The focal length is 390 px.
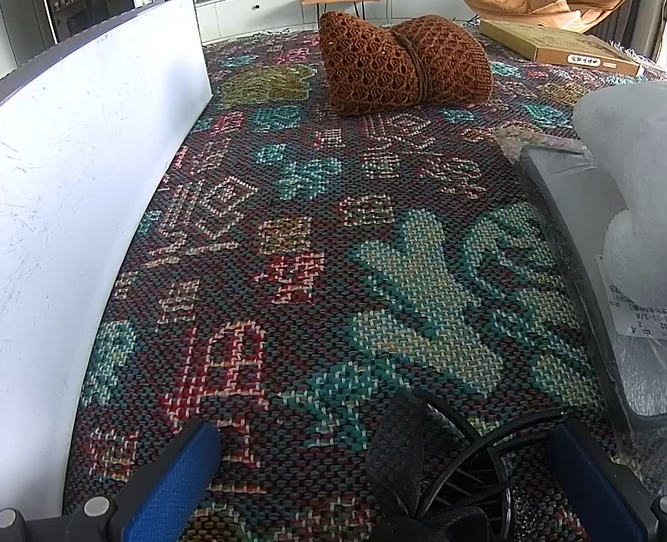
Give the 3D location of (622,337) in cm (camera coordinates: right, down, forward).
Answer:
(10.1, 2.1, 10.7)

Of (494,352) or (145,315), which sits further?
(145,315)

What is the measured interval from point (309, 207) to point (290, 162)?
44 millimetres

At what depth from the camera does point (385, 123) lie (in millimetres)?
234

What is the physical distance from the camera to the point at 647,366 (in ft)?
0.32

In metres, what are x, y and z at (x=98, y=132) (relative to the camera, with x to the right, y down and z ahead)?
(-0.110, -0.066, 0.147)

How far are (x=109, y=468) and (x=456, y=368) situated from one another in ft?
0.41

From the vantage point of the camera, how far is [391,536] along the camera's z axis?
6.6 cm

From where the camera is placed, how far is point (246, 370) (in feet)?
0.42

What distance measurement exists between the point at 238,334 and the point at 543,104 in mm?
281

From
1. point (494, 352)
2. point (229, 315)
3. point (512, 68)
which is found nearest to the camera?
point (494, 352)

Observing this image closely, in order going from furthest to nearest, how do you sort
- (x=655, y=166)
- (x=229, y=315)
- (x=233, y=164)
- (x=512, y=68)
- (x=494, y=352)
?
(x=512, y=68), (x=233, y=164), (x=229, y=315), (x=494, y=352), (x=655, y=166)

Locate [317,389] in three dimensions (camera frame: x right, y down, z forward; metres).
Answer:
(-0.005, 0.038, 0.120)

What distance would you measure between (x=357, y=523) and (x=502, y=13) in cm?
206.7

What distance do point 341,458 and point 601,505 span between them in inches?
2.89

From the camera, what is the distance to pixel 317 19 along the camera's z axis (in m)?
2.26

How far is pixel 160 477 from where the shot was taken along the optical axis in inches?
2.97

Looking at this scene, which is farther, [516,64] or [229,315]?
[516,64]

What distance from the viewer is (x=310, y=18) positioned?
88.73 inches

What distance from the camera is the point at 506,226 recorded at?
162 mm

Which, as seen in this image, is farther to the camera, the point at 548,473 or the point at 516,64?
the point at 516,64

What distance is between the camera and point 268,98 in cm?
28.2

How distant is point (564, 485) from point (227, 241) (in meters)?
0.16
